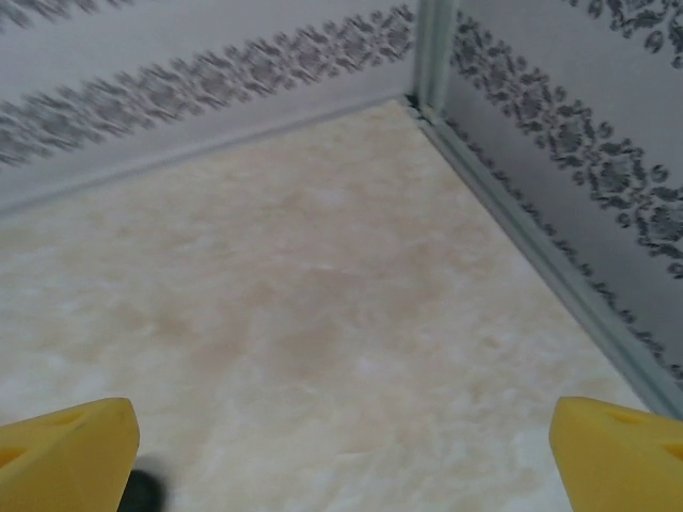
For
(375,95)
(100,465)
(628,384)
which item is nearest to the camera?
(100,465)

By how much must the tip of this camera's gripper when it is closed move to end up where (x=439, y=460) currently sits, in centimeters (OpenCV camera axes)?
(7.1, 11.2, 21.3)

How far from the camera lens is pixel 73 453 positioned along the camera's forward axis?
0.074 m

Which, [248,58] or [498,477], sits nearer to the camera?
[498,477]

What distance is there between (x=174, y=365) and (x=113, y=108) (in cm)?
30.8

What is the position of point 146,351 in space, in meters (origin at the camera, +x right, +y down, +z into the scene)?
(-0.173, 0.081, 0.371)

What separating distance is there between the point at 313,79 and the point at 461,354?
0.386 meters

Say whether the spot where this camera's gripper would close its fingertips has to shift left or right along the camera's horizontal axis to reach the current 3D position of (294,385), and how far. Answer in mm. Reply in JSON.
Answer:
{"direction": "left", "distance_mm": 40}

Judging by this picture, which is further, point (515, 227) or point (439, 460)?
point (515, 227)

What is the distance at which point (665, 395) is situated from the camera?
1.185 ft

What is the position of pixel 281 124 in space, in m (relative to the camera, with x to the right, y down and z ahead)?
(-0.081, -0.182, 0.561)

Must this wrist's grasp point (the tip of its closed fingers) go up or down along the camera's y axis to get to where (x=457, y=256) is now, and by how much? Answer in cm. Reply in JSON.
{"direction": "up", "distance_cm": 3.9}

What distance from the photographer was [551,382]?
1.099 feet

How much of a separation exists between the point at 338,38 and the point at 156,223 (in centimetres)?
30.8

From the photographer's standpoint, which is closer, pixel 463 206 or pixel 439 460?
pixel 439 460

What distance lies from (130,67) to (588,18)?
44.1 centimetres

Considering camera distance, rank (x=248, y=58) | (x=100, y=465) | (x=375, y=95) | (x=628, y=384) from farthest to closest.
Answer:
(x=375, y=95), (x=248, y=58), (x=628, y=384), (x=100, y=465)

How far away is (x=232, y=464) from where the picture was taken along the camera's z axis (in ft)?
1.028

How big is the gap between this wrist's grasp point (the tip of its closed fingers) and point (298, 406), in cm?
25.8

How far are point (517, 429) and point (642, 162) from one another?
0.767 ft

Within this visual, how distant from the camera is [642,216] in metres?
0.348

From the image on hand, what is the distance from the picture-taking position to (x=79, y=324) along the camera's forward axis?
39.1 cm

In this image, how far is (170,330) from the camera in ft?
1.255

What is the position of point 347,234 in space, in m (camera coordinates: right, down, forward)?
(0.006, -0.027, 0.436)

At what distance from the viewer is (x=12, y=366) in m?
0.370

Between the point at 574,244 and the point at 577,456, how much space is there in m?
0.406

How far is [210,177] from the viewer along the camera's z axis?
49.8 centimetres
